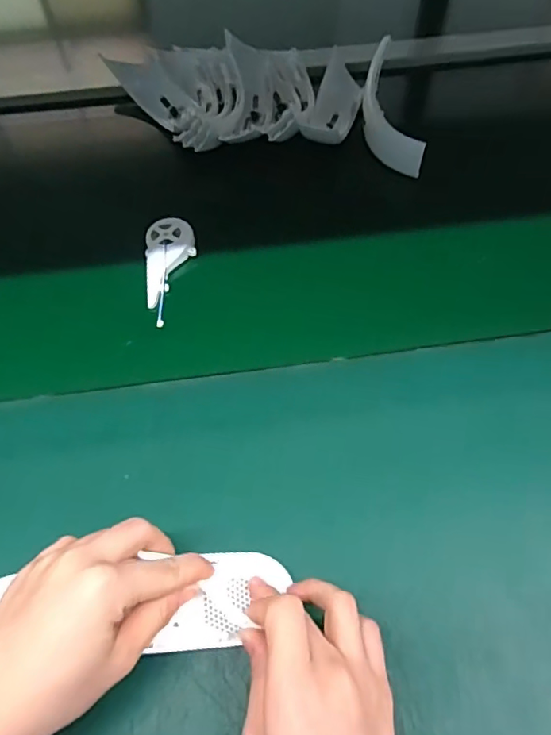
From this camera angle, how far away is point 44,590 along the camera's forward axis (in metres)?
0.262

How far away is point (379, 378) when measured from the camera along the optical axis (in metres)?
0.418

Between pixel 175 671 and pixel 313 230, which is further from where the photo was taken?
pixel 313 230

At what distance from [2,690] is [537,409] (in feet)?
1.254

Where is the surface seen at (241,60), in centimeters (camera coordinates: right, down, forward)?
(-3.9, -35.6, 61.5)

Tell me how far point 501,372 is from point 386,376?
95 mm

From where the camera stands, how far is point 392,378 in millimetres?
419

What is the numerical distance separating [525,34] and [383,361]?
22.10 inches

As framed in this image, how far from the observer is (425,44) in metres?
0.757

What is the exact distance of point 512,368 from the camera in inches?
16.89

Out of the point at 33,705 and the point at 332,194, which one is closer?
the point at 33,705

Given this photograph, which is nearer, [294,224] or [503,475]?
[503,475]

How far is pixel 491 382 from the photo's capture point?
1.382ft

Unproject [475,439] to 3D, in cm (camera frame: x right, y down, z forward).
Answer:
(14.9, 5.4, 39.5)

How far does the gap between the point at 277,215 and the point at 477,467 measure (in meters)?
0.401

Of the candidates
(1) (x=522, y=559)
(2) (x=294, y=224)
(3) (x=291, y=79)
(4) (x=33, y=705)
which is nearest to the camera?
(4) (x=33, y=705)

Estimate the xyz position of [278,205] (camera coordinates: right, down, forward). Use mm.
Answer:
(3, -197, 646)

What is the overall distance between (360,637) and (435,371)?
0.215m

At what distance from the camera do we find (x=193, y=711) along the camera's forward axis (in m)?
0.314

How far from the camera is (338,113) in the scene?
601 millimetres

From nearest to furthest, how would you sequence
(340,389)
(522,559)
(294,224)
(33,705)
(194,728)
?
(33,705) → (194,728) → (522,559) → (340,389) → (294,224)

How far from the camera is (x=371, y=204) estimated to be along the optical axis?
0.621 metres

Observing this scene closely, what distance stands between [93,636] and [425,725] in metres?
0.198
